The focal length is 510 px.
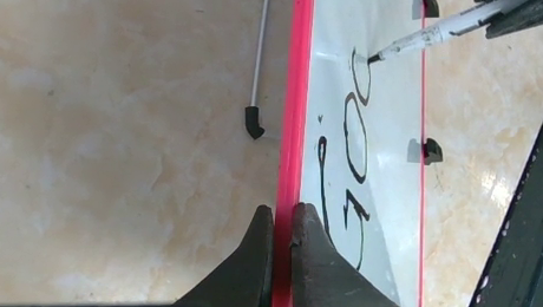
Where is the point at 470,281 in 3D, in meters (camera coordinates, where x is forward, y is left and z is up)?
(0.485, -0.192, -0.124)

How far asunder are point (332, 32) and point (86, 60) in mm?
226

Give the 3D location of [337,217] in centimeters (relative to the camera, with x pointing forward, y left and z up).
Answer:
(18.6, -2.4, -2.3)

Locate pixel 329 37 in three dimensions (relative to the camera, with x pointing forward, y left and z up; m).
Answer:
(0.187, -0.022, 0.043)

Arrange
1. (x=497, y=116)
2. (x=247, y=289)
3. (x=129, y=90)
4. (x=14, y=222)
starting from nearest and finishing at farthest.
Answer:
1. (x=247, y=289)
2. (x=14, y=222)
3. (x=129, y=90)
4. (x=497, y=116)

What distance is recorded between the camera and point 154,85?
14.78 inches

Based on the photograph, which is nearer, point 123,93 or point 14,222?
point 14,222

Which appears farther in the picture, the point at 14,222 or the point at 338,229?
the point at 14,222

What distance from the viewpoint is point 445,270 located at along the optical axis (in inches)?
18.62

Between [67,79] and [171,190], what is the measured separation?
10.4 cm

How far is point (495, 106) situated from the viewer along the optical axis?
1.771 feet

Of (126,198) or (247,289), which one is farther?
(126,198)

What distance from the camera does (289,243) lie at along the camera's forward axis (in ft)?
0.37

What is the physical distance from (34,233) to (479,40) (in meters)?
0.47

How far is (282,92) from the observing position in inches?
16.67

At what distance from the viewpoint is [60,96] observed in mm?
346

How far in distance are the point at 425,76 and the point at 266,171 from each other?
0.20 meters

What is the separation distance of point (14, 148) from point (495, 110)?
457 millimetres

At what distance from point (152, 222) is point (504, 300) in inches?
14.06

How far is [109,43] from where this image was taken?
1.199ft

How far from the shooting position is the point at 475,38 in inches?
21.34

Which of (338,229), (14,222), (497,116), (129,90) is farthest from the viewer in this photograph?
(497,116)

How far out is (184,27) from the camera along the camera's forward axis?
394mm
